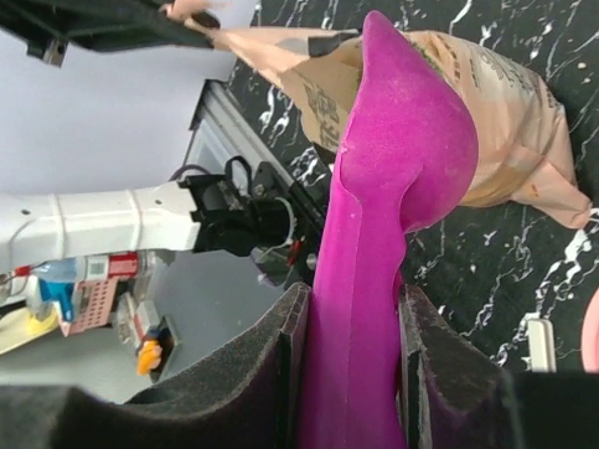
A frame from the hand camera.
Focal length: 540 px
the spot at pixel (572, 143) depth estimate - 40.7 centimeters
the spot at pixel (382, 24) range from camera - 19.9 centimeters
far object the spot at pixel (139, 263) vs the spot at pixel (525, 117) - the spot at pixel (139, 263)
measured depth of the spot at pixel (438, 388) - 7.3 centimeters
